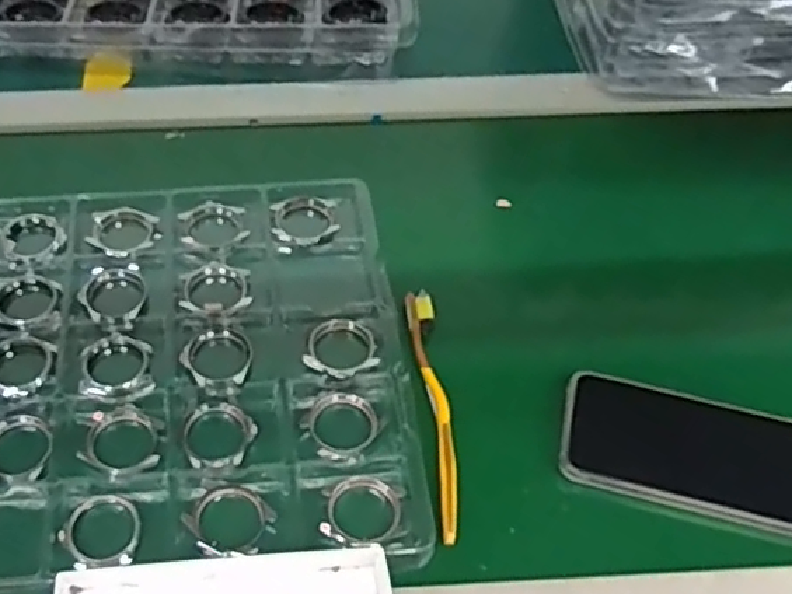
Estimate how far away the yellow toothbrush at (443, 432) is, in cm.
49.6
